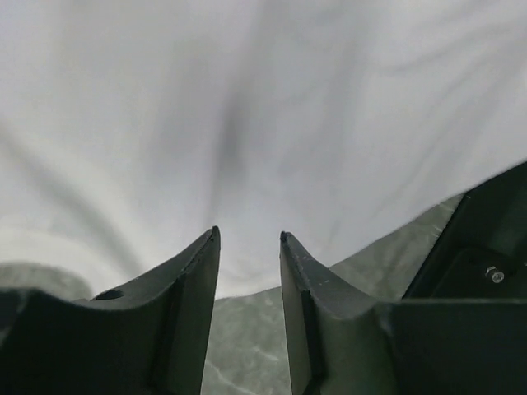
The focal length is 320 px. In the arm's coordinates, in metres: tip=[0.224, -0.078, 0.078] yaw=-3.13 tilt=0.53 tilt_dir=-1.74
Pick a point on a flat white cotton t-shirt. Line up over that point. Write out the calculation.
Flat white cotton t-shirt: pixel (247, 123)
Going straight down, the gripper lands at: (243, 188)
Error right in the image ≈ 0.002 m
Error up in the image ≈ 0.043 m
Image right, in the arm's axes = (cos(yaw), sin(yaw)) = (cos(-3.13), sin(-3.13)) = (-1.000, -0.012)
Image up, in the arm's axes = (-sin(yaw), cos(yaw)) = (0.012, -1.000)
Move = error right × image right + error up × image up = 0.002 × (-1.000, -0.012) + 0.043 × (0.012, -1.000) = (-0.001, -0.043) m
New position = tip + move = (0.224, -0.078) + (-0.001, -0.043) = (0.223, -0.121) m
Length of the move = √((-0.001)² + (-0.043)²) = 0.043 m
Lined up before moving (within 0.02 m)? 0.043 ≥ 0.02, so no
